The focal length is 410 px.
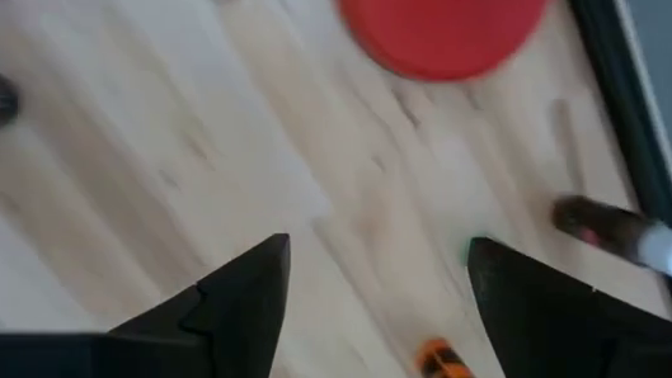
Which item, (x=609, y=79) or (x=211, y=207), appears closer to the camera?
(x=211, y=207)

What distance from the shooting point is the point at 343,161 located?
0.954ft

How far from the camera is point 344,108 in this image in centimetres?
28.3

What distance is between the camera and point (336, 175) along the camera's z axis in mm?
292

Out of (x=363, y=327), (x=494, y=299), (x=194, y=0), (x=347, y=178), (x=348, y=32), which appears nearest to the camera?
(x=494, y=299)

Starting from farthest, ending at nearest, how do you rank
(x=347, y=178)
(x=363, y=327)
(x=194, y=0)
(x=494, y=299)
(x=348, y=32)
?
(x=363, y=327) > (x=347, y=178) > (x=348, y=32) > (x=194, y=0) > (x=494, y=299)

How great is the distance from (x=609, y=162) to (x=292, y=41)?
0.904 feet

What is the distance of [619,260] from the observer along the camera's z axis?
0.361 meters

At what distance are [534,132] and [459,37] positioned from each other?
109 millimetres

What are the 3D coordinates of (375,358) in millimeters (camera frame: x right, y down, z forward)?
(32, 136, 331)

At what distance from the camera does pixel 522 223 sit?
332 millimetres

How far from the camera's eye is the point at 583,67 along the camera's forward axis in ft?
1.025

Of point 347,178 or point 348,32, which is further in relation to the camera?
point 347,178

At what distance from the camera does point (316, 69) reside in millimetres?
273

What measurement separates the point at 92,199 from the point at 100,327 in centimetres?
8.9

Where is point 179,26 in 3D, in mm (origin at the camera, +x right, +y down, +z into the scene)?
(-96, -100, 252)

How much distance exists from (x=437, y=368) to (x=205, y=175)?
0.726ft

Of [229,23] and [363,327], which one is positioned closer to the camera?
[229,23]

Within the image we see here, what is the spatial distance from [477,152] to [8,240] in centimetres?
32.1

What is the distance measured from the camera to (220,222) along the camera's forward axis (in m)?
0.283

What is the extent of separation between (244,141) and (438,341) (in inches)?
8.76

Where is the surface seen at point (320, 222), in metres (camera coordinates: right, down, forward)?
(-0.011, 0.024, 0.297)

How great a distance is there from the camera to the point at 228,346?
0.216 feet
